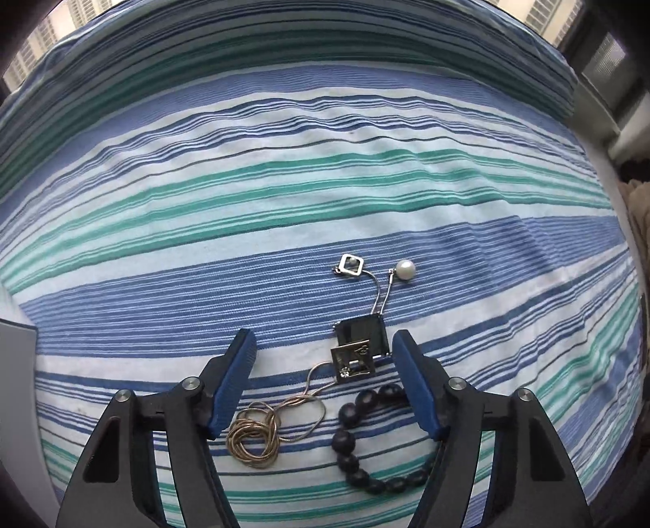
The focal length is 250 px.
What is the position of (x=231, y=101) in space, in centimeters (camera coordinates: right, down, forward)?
(-7.8, -14.4, 17.0)

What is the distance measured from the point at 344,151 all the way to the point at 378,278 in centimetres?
9.0

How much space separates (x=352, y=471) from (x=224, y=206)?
0.168 meters

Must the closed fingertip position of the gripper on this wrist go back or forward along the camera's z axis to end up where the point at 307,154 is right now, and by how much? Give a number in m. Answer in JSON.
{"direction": "forward", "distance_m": 0.026}

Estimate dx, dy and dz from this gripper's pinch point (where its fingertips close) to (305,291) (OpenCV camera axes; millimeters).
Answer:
(-9, -23, 0)

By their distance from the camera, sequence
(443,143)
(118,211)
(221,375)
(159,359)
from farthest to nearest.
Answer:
(443,143) → (118,211) → (159,359) → (221,375)

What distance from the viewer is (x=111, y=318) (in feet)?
0.379

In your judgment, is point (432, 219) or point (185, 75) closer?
point (432, 219)

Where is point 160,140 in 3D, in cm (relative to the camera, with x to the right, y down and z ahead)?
(-13.4, -10.6, 15.6)

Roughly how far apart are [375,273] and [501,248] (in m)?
0.103

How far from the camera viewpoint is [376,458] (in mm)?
107

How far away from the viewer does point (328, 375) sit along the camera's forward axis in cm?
11.9

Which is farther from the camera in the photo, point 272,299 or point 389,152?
point 389,152

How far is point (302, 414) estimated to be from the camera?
0.369ft

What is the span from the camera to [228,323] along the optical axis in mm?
123

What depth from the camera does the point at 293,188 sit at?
0.148 m

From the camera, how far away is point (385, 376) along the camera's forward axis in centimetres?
12.1

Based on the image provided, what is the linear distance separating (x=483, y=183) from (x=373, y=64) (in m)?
0.176

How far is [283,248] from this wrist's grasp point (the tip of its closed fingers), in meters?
0.051

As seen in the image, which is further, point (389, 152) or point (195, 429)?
point (389, 152)

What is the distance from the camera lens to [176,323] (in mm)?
120

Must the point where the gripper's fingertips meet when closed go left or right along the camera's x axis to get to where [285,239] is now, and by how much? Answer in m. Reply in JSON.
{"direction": "left", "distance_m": 0.020}

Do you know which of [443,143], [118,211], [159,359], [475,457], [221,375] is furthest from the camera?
[443,143]

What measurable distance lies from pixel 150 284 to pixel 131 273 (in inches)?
0.76

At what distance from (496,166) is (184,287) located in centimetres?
25.9

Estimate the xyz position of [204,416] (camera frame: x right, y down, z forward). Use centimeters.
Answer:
(-3.7, 4.6, 6.3)

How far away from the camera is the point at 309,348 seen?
0.403 ft
